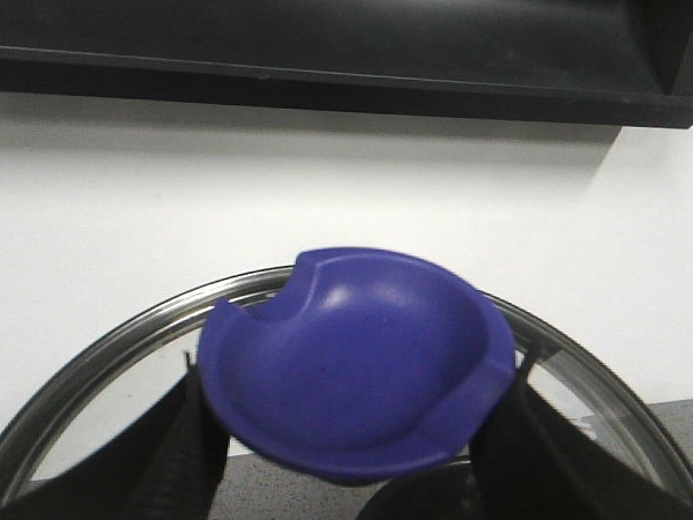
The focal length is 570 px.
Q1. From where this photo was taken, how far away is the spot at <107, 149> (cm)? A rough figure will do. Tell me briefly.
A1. Somewhere near 37 cm.

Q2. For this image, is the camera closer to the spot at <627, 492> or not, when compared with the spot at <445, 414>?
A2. Yes.

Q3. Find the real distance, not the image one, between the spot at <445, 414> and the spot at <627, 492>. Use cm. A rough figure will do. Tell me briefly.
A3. 3 cm or so.

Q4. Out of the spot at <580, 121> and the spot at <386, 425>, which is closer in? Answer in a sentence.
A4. The spot at <386, 425> is closest.

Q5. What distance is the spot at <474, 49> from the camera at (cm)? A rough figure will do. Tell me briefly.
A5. 37 cm, roughly.

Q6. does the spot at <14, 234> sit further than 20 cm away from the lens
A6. Yes.

